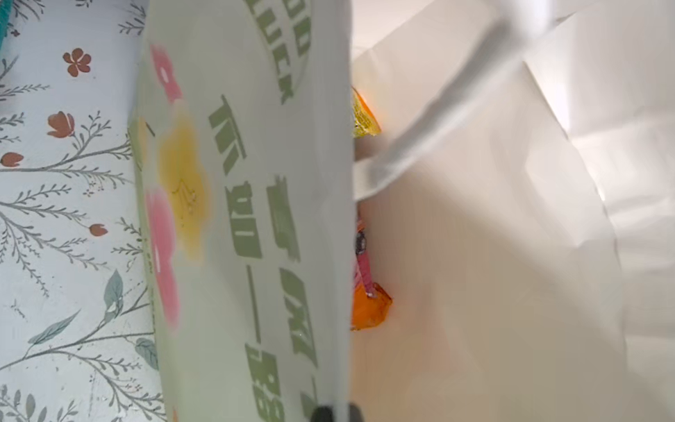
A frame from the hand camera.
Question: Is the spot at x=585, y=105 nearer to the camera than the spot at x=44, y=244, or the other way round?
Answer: The spot at x=585, y=105.

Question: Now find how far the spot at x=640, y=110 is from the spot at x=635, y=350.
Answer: Approximately 87 mm.

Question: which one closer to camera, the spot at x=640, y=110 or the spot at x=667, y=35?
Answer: The spot at x=667, y=35.

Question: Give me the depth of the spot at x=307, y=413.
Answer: Approximately 100 mm.

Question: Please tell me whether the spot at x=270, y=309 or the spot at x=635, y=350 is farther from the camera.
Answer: The spot at x=635, y=350.

